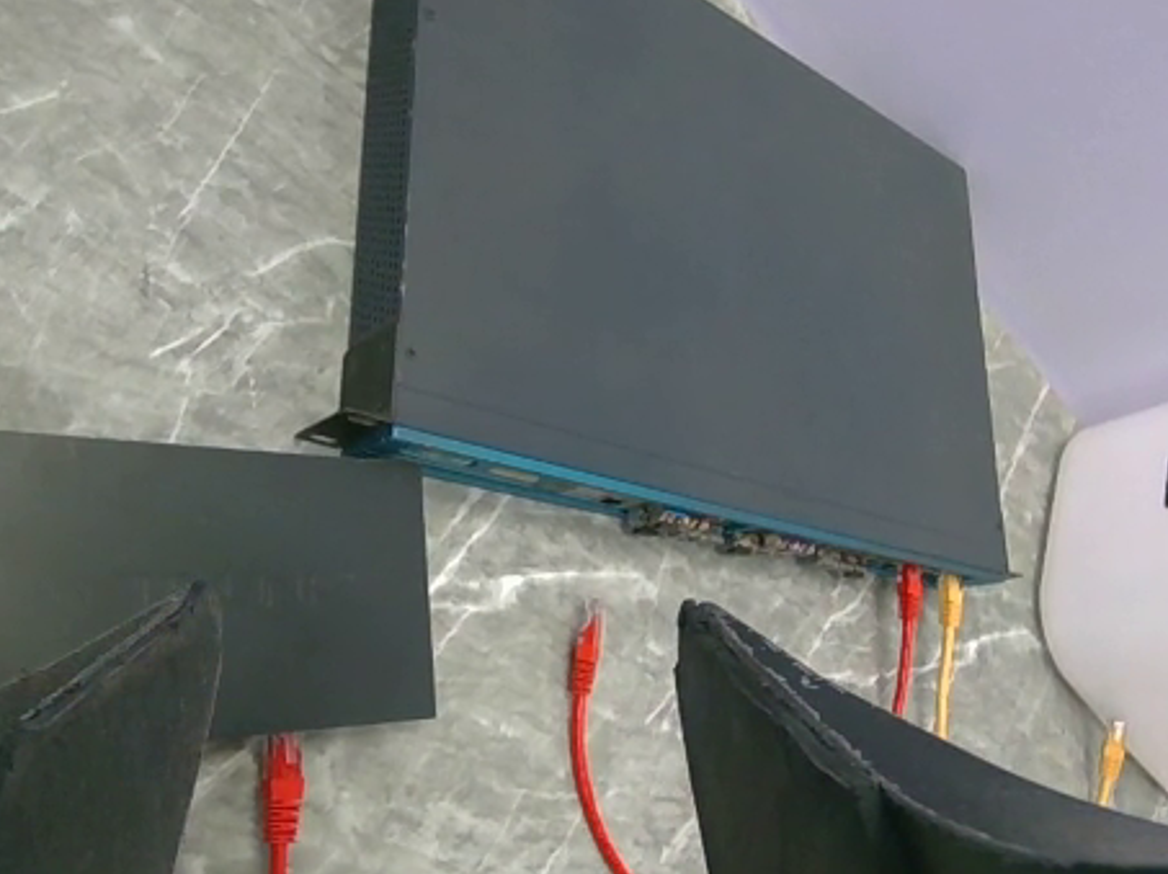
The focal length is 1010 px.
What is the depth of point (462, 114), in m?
0.426
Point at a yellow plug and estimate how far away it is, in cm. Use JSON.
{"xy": [950, 596], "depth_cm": 60.1}
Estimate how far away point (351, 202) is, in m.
0.437
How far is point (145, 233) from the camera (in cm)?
37.9
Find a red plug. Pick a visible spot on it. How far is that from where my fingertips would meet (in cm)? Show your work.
Where the fingertips would meet: pixel (446, 619), depth ≈ 14.9 cm
Red plug: pixel (279, 774), depth ≈ 35.0 cm
Ahead = object depth − fingertip depth = 35.0 − 14.9 = 20.1 cm
Right of the fingertips ≈ -6.6 cm
Down from the fingertips ≈ 7.8 cm
Distance = √(ahead² + right² + down²) = √(20.1² + (-6.6)² + 7.8²) = 22.5 cm
